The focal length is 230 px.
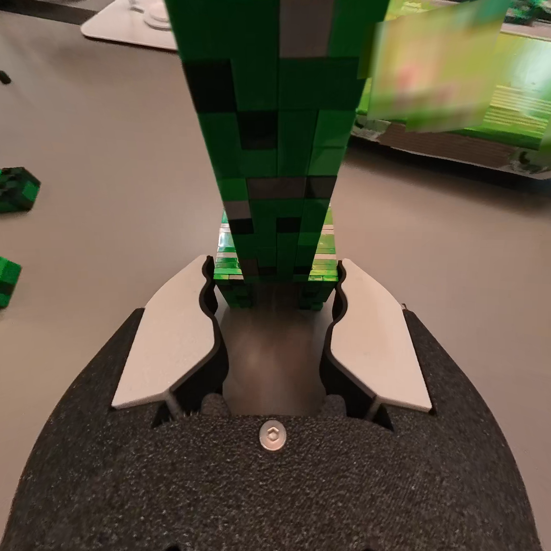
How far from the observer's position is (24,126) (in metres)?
0.241

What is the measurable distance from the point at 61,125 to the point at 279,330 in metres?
0.311

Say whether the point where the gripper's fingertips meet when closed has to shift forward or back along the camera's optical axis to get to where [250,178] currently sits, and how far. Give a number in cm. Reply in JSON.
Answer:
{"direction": "back", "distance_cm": 8.4}

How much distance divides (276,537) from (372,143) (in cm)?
28.2

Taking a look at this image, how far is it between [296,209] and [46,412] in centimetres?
18.3

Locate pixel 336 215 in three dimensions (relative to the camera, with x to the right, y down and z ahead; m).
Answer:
(0.052, -0.051, 0.196)

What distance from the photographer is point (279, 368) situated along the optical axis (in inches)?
5.73

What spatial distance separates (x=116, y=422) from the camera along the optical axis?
5.5 cm

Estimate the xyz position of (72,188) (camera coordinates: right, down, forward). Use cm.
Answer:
(-18.1, -7.7, 20.6)

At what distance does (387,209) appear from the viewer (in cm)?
19.9

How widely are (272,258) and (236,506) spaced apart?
0.239 ft

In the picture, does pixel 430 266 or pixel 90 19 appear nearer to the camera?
pixel 430 266

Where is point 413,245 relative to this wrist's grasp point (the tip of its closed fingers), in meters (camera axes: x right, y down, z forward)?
(0.110, -0.014, 0.041)

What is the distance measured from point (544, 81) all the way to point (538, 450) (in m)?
0.245

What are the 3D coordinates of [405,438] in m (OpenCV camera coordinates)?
(0.030, 0.037, 0.052)

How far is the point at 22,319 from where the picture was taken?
0.157 meters

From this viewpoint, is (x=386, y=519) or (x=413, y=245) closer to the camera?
(x=386, y=519)

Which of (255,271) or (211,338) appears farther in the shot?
(255,271)

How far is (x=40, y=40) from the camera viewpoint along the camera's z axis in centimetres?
31.6

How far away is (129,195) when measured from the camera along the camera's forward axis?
204mm

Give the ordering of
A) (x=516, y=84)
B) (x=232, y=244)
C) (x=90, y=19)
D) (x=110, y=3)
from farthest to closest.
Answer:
(x=110, y=3), (x=90, y=19), (x=516, y=84), (x=232, y=244)

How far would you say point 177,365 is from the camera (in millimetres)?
68

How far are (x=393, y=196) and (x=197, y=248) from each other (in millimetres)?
175

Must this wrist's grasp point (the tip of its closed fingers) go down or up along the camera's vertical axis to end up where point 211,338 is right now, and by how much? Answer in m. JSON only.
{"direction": "down", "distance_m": 0.030}

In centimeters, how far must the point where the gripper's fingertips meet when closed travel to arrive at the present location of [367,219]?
10.0

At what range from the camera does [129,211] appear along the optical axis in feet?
0.644

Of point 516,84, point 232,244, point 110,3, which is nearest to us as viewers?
point 232,244
